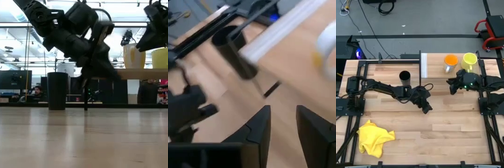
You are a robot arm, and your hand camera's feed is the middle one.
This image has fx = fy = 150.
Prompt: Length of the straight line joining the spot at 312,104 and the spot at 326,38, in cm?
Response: around 8.6 centimeters

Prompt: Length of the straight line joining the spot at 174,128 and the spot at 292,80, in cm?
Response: around 16.4 centimeters

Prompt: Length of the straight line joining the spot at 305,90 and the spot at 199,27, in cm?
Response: around 69.5 centimeters

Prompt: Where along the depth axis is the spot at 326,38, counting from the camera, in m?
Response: around 0.099 meters

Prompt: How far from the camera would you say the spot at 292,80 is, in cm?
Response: around 18.6 centimeters

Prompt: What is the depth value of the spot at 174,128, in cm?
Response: around 20.8 centimeters

